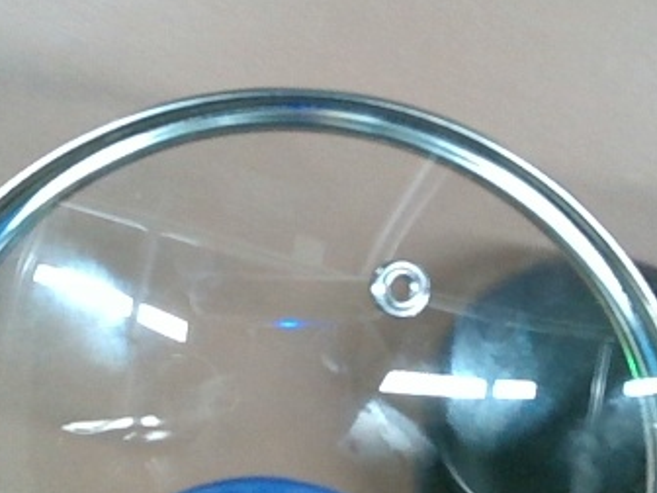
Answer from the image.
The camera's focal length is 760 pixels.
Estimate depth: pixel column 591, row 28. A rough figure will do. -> Estimated at 34 centimeters.
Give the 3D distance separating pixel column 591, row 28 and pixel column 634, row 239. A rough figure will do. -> Somewhere around 10 centimeters.
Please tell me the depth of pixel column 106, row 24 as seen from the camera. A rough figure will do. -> It's roughly 36 centimeters from the lens.
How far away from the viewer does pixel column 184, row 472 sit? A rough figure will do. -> About 30 centimeters.
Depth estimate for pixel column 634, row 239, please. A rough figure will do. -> It's roughly 36 centimeters from the lens.
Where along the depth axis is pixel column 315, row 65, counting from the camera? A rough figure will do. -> Roughly 36 centimeters.
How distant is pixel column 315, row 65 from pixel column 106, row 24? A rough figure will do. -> approx 10 centimeters
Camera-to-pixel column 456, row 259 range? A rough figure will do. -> Roughly 34 centimeters from the viewpoint.
